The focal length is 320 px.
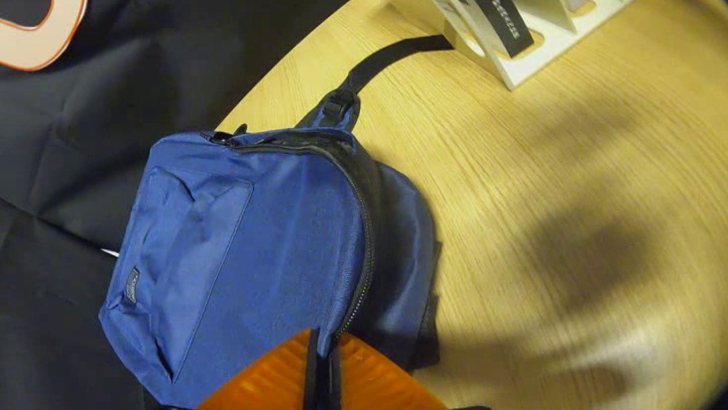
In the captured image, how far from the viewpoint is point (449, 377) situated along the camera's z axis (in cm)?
18.6

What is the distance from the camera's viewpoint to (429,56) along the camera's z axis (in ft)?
1.059

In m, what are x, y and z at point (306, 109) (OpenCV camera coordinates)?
(-0.083, -0.163, 0.452)

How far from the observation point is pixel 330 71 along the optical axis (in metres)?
0.447

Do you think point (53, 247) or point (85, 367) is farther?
point (53, 247)

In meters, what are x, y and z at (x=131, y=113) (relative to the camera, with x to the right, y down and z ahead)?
(-0.483, -0.223, 0.511)

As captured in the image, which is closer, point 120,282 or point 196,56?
point 120,282

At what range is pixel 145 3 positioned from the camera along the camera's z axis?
32.9 centimetres

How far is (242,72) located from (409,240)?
56.7cm

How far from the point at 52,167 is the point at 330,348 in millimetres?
755

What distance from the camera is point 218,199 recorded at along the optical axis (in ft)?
0.905

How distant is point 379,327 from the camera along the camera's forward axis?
0.169m

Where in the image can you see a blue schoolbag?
(248, 244)

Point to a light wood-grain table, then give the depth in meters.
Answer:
[576, 165], 0.193 meters

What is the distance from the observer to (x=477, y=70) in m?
0.275

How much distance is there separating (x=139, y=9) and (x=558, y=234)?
655 millimetres

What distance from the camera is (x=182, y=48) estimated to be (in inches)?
17.76

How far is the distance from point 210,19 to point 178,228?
0.430 metres
